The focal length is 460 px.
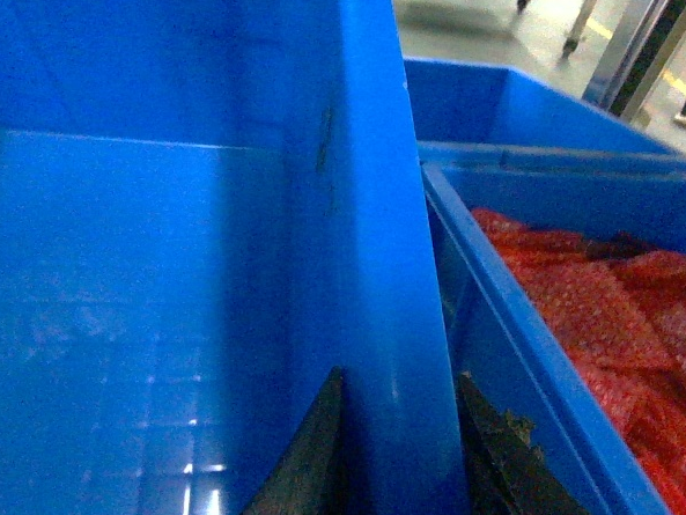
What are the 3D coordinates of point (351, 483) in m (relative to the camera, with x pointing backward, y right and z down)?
(-0.077, 0.001, 0.038)

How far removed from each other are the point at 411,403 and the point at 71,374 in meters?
0.202

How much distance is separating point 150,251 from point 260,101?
10.5 cm

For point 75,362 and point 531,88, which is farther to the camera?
point 531,88

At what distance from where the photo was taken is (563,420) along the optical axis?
197mm

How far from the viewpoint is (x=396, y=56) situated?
0.130 metres

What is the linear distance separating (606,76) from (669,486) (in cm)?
68.0

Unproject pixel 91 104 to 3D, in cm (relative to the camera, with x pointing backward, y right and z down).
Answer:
(-27.1, -14.4, -8.8)

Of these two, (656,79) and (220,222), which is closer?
(220,222)

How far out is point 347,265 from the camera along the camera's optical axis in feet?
0.331

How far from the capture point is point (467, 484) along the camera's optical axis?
0.071 metres

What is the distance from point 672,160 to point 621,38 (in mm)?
307

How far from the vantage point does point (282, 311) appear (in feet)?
0.821

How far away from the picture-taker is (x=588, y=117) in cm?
73.7

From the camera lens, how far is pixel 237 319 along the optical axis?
0.804ft

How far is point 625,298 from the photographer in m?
0.401

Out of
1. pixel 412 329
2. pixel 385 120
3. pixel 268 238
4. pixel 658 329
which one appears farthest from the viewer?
pixel 658 329
